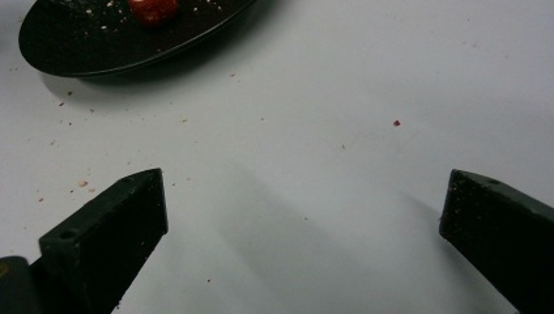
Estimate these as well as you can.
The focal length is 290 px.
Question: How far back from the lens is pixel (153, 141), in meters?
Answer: 0.153 meters

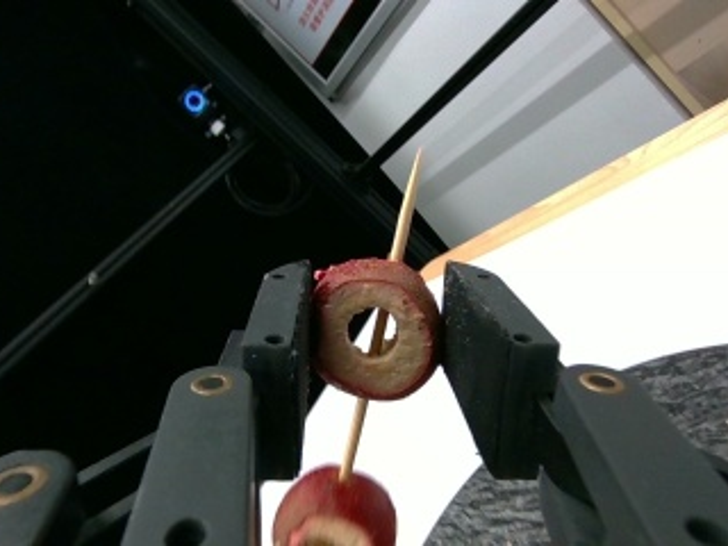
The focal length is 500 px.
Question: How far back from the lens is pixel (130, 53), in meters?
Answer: 1.367 meters

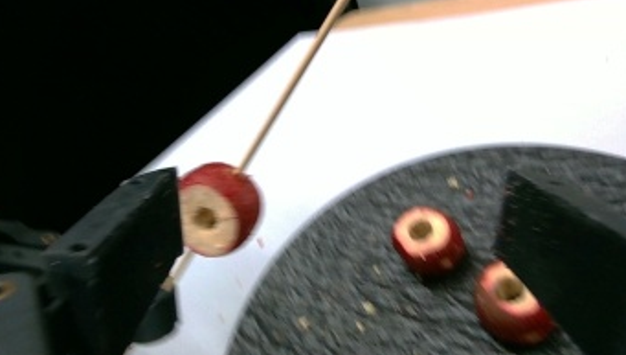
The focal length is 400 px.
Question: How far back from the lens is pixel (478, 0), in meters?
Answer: 0.430 meters

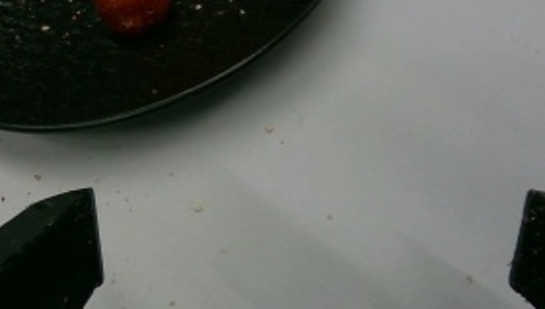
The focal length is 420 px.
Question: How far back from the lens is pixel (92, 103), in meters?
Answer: 0.153 meters

